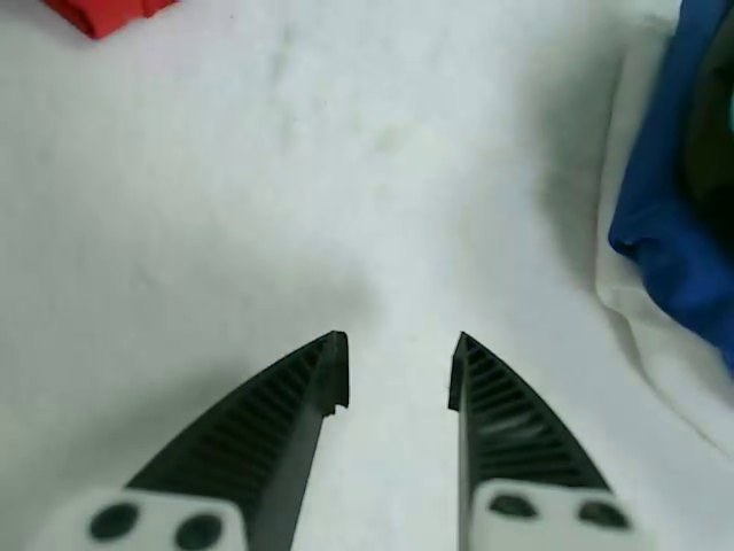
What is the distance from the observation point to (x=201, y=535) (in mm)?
72

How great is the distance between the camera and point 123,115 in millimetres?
139

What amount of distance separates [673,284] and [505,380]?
2.68 inches

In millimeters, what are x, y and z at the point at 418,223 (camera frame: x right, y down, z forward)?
(12, -17, 162)

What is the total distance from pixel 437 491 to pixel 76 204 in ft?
0.41

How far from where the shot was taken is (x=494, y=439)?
93 mm

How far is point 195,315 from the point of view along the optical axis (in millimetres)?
137

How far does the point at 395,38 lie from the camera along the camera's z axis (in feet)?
0.56

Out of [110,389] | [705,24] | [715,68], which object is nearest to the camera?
[110,389]

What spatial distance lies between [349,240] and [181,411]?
65mm

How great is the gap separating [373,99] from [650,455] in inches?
5.88

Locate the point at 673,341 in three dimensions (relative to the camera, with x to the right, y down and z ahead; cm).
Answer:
(9.2, 2.1, 16.3)

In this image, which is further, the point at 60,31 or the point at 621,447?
the point at 621,447

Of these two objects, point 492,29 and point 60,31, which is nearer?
point 60,31

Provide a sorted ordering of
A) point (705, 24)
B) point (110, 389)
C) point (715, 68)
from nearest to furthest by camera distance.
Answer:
point (110, 389) < point (715, 68) < point (705, 24)

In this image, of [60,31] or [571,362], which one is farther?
[571,362]

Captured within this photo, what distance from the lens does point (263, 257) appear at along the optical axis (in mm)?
145

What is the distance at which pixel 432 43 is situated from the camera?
17.4 cm

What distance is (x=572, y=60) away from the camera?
19.2cm

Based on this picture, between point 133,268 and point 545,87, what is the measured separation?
149 millimetres

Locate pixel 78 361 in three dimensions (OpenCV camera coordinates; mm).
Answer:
(-73, 21, 127)

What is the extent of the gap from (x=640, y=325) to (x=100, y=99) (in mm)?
173

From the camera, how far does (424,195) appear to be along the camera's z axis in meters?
0.16
